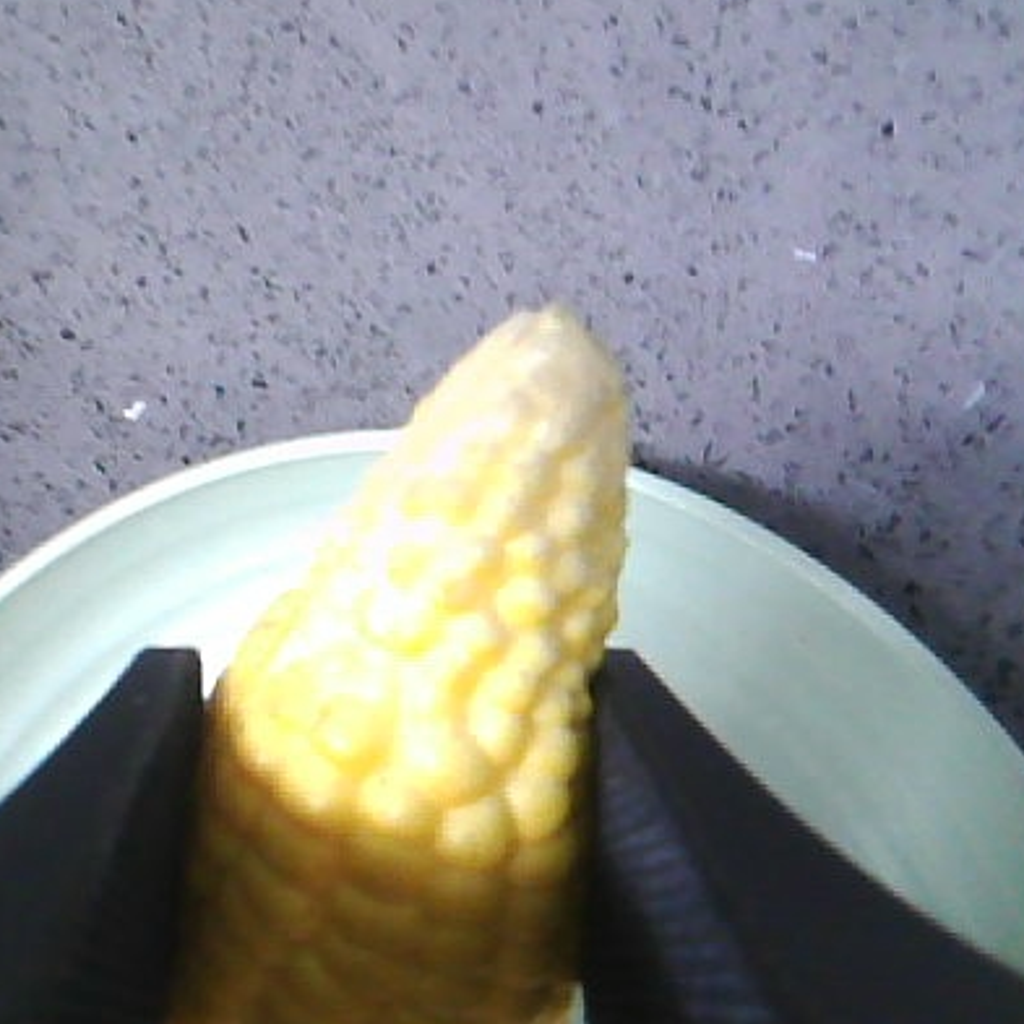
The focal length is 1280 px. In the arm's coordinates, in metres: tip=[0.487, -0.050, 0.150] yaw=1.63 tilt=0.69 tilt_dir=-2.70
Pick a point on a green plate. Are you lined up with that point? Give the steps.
Green plate: at (796, 670)
Where the gripper would land if lowered vertically: (390, 743)
Offset right in the image ≈ 0.039 m
Offset up in the image ≈ 0.012 m
Image right, in the arm's axes = (cos(yaw), sin(yaw)) = (cos(1.63), sin(1.63)) = (-0.059, 0.998)
Image up, in the arm's axes = (-sin(yaw), cos(yaw)) = (-0.998, -0.059)
Move = offset right × image right + offset up × image up = 0.039 × (-0.059, 0.998) + 0.012 × (-0.998, -0.059) = (-0.014, 0.038) m
Goal = tip + move = (0.487, -0.050) + (-0.014, 0.038) = (0.473, -0.012) m
Length of the move = √((-0.014)² + 0.038²) = 0.040 m
Lined up (within 0.02 m)? 0.040 ≥ 0.02, so no
